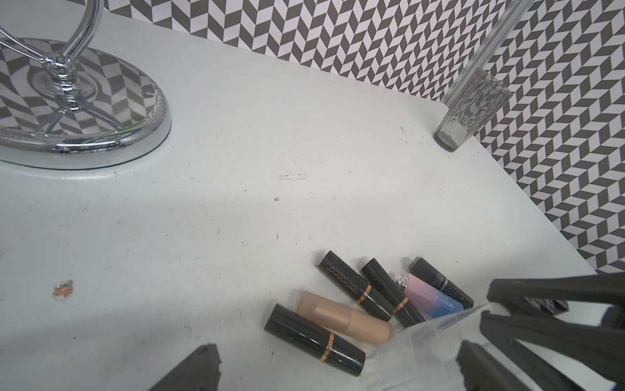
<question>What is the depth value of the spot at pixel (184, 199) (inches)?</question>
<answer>About 9.6 in</answer>
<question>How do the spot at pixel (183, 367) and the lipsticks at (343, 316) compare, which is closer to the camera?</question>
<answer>The spot at pixel (183, 367)</answer>
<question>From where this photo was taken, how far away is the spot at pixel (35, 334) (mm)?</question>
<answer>About 153 mm</answer>
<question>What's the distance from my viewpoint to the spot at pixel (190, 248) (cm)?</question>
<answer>About 21.6 cm</answer>
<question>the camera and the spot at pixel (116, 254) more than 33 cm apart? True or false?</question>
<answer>False</answer>
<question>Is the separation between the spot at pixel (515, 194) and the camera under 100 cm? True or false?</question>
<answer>True</answer>
